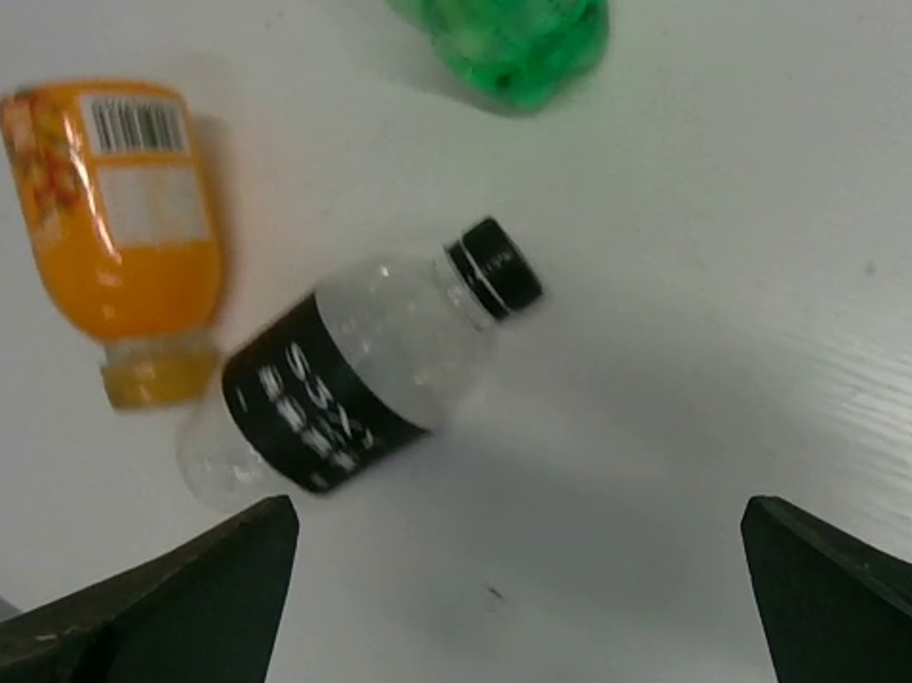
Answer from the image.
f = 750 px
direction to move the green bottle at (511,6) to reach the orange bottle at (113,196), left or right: left
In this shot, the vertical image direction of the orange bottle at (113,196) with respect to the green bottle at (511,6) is down.
